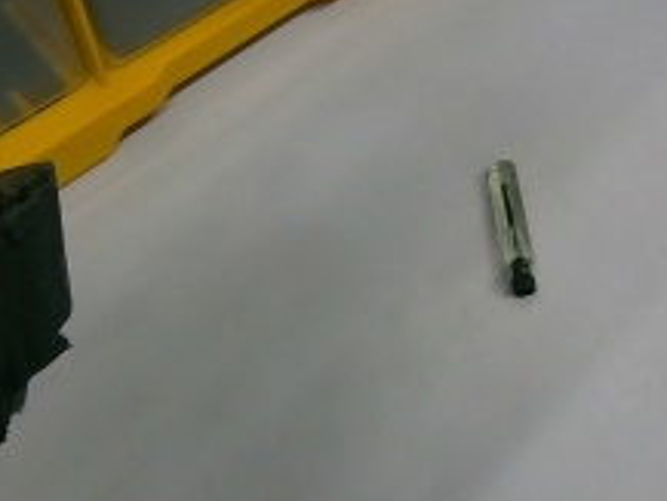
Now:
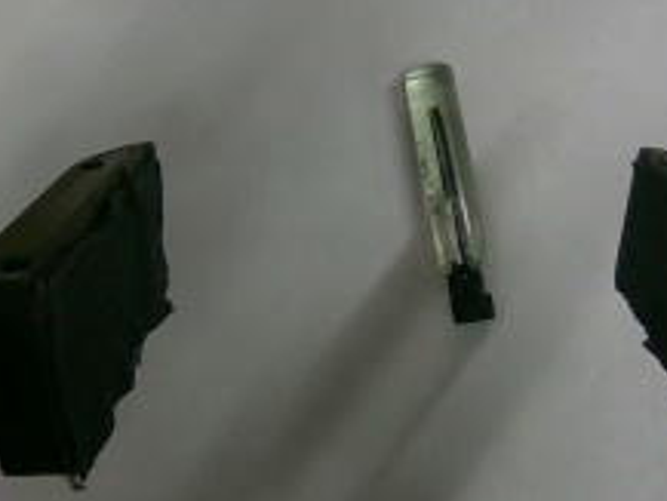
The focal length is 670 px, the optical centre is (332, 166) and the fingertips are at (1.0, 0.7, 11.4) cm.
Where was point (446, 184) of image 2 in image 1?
[509, 222]
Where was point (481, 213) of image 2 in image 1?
[530, 242]
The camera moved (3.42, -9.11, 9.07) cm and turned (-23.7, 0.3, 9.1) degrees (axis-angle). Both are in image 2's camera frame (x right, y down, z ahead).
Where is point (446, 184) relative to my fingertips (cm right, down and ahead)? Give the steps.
Same point in image 1: (509, 222)
Lens distortion: small
Corrected for the turn = (509, 222) rotated by (23.7, -0.3, -9.1) degrees = (500, -94)
Disparity in y = -94 − 184 = -278 px
Pixels from centre = -94 − 166 = -260 px
Depth = (focal length × move down − pixels from centre × move ahead) ÷ disparity = (670 × (-9.11) − (-260) × 9.07) ÷ (-278) = (-6103.7 − (-2358.2)) ÷ (-278) = -3745.5 ÷ (-278) = 13.5 cm
Right of the camera = (x − centre x) × depth ÷ focal length = (446 − 332) × 13.5 ÷ 670 = 2.3 cm
Down from the camera = (y − centre y) × depth ÷ focal length = (184 − 166) × 13.5 ÷ 670 = 0.4 cm
From the fingertips = (right, down, depth) − fingertips = (2.3, 0.4, 13.5) − (1.0, 0.7, 11.4) = (1.3, -0.3, 2.1) cm
If I closed now, would that point be between the fingertips? no
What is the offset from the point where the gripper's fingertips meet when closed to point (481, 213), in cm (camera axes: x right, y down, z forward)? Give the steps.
Same point in image 1: (530, 242)
Lens distortion: small
Corrected for the turn = (530, 242) rotated by (23.7, -0.3, -9.1) degrees = (523, -75)
Disparity in y = -75 − 213 = -288 px
Pixels from centre = -75 − 166 = -241 px
Depth = (focal length × move down − pixels from centre × move ahead) ÷ disparity = (670 × (-9.11) − (-241) × 9.07) ÷ (-288) = (-6103.7 − (-2185.87)) ÷ (-288) = -3917.83 ÷ (-288) = 13.6 cm
Right of the camera = (x − centre x) × depth ÷ focal length = (481 − 332) × 13.6 ÷ 670 = 3.0 cm
Down from the camera = (y − centre y) × depth ÷ focal length = (213 − 166) × 13.6 ÷ 670 = 1.0 cm
From the fingertips = (right, down, depth) − fingertips = (3.0, 1.0, 13.6) − (1.0, 0.7, 11.4) = (2.0, 0.3, 2.2) cm
If I closed now, would that point be between the fingertips? no
